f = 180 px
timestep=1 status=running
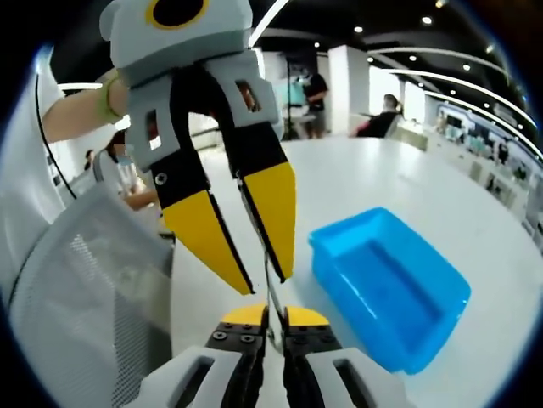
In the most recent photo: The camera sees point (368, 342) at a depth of 4.6 inches.
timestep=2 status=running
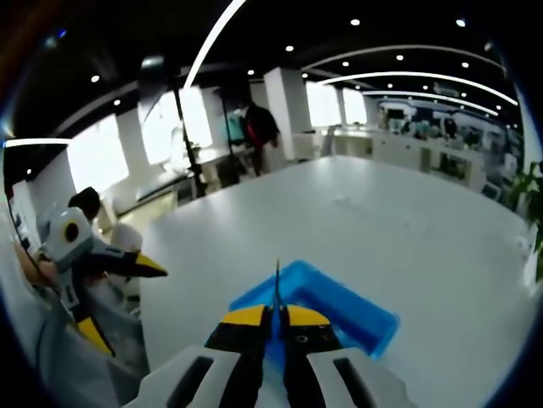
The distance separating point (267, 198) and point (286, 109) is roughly 133.1 inches.
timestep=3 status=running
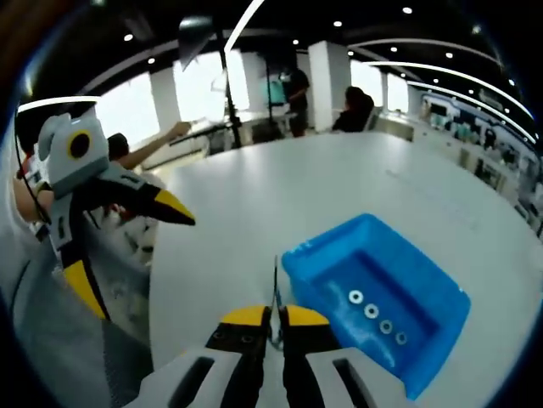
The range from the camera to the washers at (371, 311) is 5.8 inches.
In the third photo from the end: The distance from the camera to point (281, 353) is 5.1 inches.
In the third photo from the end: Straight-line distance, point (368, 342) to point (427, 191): 17.1 inches.
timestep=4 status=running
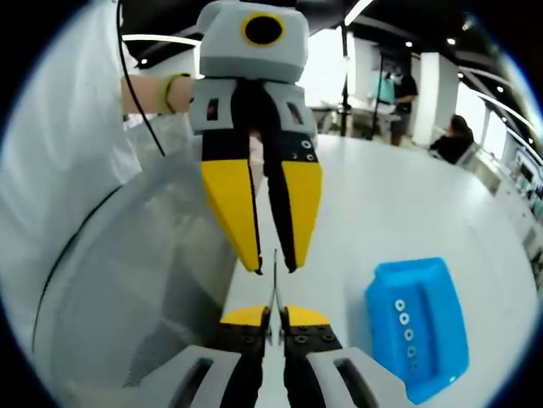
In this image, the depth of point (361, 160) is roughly 18.7 inches.
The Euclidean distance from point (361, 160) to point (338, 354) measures 21.0 inches.
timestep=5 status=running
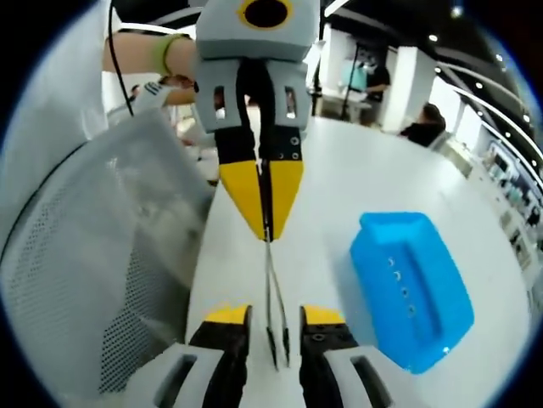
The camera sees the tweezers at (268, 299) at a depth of 6.3 inches.
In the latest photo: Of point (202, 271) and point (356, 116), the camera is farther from point (356, 116).
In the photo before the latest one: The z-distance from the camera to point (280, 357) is 5.9 inches.
